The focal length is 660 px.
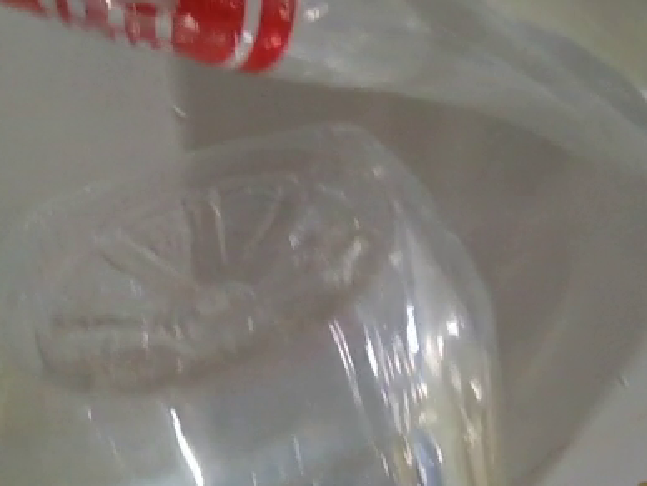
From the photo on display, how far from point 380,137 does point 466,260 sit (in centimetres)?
3.4

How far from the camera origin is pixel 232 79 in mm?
111

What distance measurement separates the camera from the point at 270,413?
0.444 ft

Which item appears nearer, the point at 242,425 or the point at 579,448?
the point at 242,425

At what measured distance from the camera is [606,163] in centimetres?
13.9

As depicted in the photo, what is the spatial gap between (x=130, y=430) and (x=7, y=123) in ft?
0.206

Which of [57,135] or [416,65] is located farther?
[57,135]

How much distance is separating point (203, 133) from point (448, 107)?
46mm

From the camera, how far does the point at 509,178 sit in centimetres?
13.4

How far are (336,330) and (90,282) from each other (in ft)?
0.160

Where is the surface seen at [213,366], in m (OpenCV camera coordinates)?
(-0.022, 0.025, 0.129)

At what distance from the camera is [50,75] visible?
0.103 metres

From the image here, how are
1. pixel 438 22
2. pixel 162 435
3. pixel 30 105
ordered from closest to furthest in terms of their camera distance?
pixel 438 22
pixel 30 105
pixel 162 435

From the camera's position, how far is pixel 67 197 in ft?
0.365

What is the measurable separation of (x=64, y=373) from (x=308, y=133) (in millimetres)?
65

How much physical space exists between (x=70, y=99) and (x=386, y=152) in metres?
0.056

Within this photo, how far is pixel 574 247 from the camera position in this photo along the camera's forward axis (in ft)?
0.476

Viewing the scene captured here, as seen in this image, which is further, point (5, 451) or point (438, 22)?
point (5, 451)

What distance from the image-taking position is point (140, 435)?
0.129 m

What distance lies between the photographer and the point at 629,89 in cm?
7.2

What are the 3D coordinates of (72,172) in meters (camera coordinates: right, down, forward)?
(-0.043, -0.012, 0.110)

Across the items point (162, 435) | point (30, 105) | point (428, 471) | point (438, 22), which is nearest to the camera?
point (438, 22)

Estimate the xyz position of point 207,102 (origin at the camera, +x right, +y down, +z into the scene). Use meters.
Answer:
(-0.020, -0.024, 0.112)
